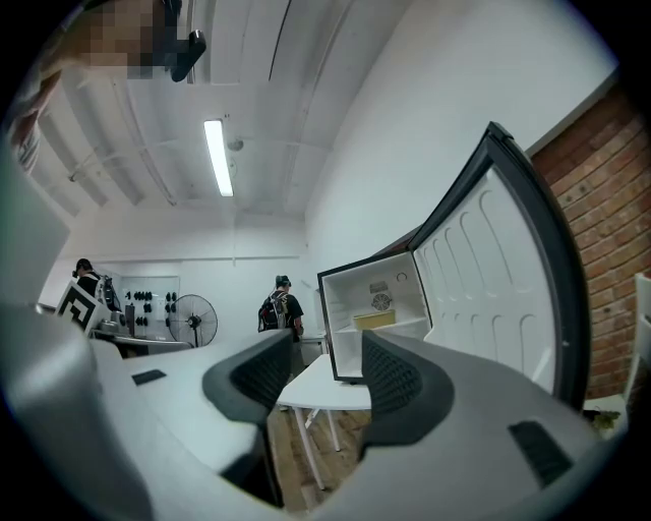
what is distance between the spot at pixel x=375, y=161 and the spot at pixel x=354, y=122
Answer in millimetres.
654 millimetres or so.
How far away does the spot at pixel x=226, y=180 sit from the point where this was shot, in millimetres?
That's 1726 millimetres.
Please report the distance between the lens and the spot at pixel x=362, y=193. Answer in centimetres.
127.7 centimetres or so.
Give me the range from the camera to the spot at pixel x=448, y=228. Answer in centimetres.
It's roughly 25.9 centimetres from the lens.
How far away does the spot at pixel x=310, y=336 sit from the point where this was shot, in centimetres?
It's about 175.8 centimetres away.
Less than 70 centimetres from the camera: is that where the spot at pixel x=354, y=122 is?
nope
